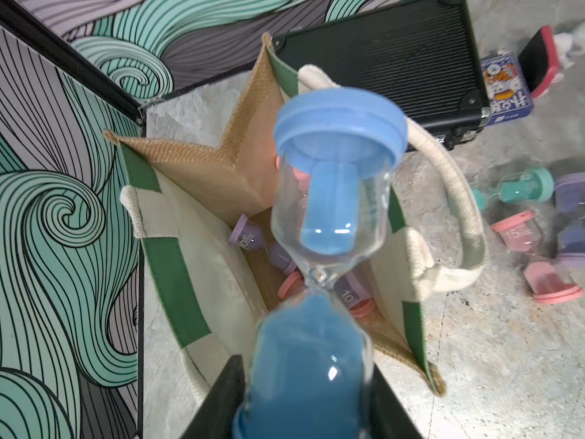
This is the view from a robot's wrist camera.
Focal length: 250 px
The scene depth at the spot at (557, 361) is 283 millimeters.
Along the camera's viewing axis, the canvas bag seen at (178, 280) is 178 millimeters out.
In camera coordinates, the spot at (379, 53) has a depth of 358 millimeters.
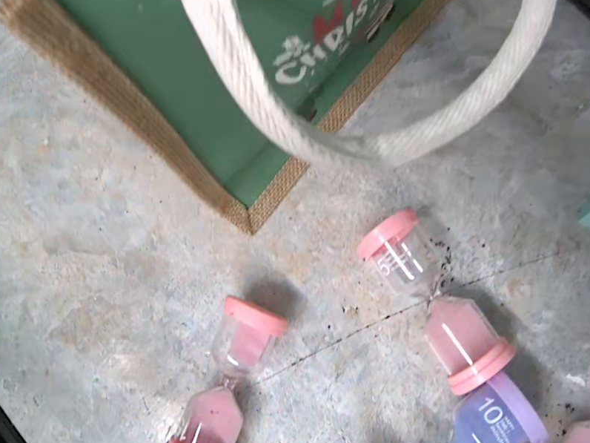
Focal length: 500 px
The scene depth at the lone pink hourglass seen at (226, 392) is 324 millimeters.
Along the camera's viewing axis, the spot at (187, 424) is 313 millimeters out.
In camera coordinates, the spot at (465, 176) has a depth of 348 millimeters.
